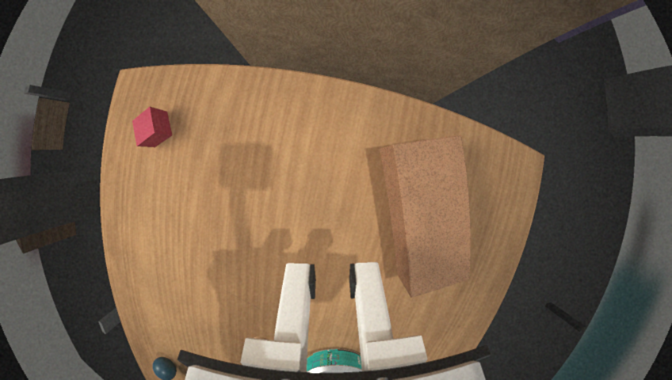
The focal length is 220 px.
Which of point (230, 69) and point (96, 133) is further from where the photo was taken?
point (96, 133)

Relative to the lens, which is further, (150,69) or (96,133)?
(96,133)

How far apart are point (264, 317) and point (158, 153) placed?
8.48 inches

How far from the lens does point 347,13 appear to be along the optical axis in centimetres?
30.2

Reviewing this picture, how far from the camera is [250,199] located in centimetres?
19.7

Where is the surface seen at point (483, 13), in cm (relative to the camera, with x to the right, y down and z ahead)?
(21.0, -25.1, 19.8)

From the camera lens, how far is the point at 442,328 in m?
0.220

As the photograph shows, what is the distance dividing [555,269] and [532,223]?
72.3 centimetres

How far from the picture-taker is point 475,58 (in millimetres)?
319

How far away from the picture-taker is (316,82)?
7.35 inches

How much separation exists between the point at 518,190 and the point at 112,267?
565 millimetres

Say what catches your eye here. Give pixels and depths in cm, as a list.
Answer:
- can [334,361]: 19.4 cm
- block [151,127]: 15.8 cm
- box [429,212]: 15.7 cm
- ball [164,368]: 19.4 cm

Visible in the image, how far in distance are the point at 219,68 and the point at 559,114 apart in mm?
2108

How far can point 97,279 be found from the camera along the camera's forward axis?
1.141m

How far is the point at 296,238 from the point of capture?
7.97 inches

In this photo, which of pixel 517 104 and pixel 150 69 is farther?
pixel 517 104

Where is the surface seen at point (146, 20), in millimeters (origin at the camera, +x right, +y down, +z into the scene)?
(-1449, -1291, 915)

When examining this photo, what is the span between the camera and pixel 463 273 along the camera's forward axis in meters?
0.164
